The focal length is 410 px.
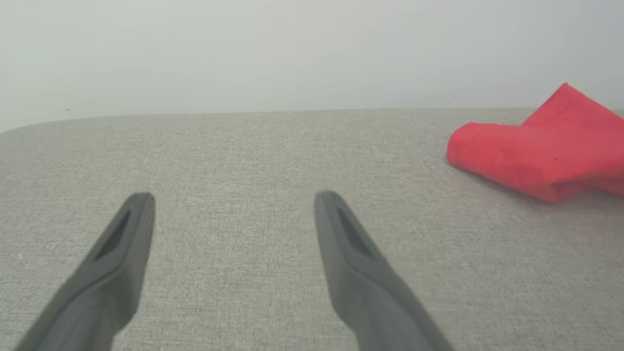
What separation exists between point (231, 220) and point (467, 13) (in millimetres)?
502

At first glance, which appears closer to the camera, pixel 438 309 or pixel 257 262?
pixel 438 309

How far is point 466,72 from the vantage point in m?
0.66

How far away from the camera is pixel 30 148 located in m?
0.40

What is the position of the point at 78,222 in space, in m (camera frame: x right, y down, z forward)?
(-0.177, 0.036, 0.282)

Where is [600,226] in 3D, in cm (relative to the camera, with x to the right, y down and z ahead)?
(18.9, 3.4, 29.3)

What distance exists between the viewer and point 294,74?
25.41 inches

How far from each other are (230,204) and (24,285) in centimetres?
14.9

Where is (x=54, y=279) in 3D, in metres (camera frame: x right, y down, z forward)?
(-0.165, 0.068, 0.236)

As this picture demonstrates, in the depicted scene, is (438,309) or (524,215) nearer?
(438,309)

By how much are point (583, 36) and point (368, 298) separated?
715 millimetres

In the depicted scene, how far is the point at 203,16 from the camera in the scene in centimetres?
58.6

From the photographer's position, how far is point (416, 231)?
0.927ft

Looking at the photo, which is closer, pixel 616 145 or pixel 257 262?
pixel 257 262

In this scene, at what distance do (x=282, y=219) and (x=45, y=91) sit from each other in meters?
0.59

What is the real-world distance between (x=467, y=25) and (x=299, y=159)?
0.40 metres

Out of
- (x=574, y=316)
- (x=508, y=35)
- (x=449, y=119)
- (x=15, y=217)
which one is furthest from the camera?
(x=508, y=35)

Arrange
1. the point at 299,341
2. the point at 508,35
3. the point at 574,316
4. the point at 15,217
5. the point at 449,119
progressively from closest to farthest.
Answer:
1. the point at 299,341
2. the point at 574,316
3. the point at 15,217
4. the point at 449,119
5. the point at 508,35

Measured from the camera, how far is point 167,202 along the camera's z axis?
0.30 metres

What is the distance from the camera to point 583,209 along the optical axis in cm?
30.7

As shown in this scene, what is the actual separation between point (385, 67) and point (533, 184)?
397 millimetres

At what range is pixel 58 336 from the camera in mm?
60

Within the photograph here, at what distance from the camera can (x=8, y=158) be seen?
379 mm
